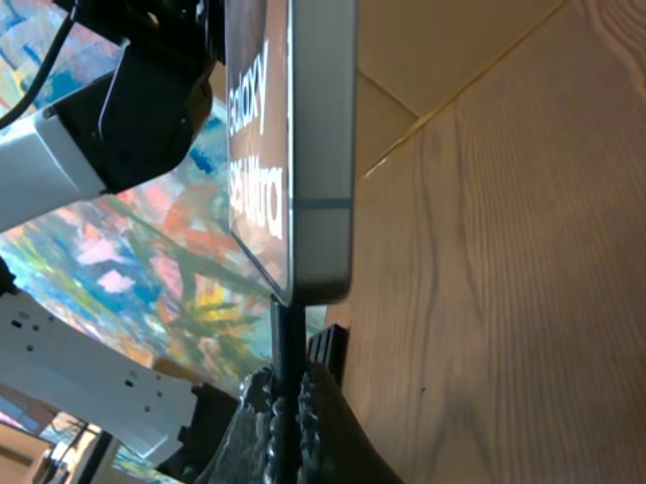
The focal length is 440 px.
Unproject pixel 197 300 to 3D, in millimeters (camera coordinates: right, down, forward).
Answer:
(-381, 176, 1288)

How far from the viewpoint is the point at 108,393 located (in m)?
0.366

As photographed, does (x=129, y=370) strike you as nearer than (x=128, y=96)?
No

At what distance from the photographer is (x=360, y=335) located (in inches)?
22.21

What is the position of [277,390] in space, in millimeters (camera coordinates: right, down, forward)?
(-9, 28, 83)

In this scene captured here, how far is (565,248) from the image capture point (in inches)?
15.14

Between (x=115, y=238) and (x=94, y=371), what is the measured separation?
0.873 meters

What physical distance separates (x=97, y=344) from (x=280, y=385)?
1.189 ft

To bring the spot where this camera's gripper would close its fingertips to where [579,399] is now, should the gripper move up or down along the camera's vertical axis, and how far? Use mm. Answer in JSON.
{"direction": "down", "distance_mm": 71}

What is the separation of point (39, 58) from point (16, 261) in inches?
31.39

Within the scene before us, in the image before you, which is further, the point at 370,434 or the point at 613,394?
the point at 370,434

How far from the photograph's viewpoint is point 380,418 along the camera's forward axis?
44.9 centimetres

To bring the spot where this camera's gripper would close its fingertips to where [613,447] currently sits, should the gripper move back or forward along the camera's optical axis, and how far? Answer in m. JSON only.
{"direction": "forward", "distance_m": 0.181}

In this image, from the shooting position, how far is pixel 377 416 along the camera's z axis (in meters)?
0.455

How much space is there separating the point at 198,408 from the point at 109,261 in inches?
38.04

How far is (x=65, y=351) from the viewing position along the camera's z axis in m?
0.358

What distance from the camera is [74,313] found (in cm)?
148.0

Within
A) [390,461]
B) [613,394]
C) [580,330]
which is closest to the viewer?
[613,394]

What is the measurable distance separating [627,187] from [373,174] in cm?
49.7

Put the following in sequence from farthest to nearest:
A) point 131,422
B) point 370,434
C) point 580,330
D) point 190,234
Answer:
point 190,234 > point 370,434 > point 131,422 > point 580,330

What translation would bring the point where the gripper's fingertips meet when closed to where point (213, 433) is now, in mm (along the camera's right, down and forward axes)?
(-94, 147, 310)

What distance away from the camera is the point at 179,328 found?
141.8 centimetres

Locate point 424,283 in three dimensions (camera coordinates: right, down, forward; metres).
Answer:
(0.115, 0.047, 0.517)

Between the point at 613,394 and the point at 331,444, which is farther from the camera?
the point at 613,394

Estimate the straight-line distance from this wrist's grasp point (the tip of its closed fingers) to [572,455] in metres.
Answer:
0.275

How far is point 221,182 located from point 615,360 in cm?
79.7

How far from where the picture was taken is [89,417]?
36.1 cm
